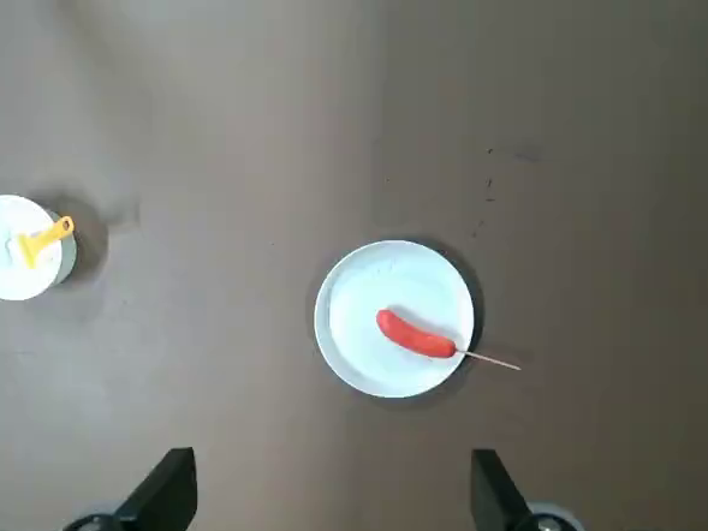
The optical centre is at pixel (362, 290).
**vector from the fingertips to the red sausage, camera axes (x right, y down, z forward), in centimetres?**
(6.9, 0.1, 37.2)

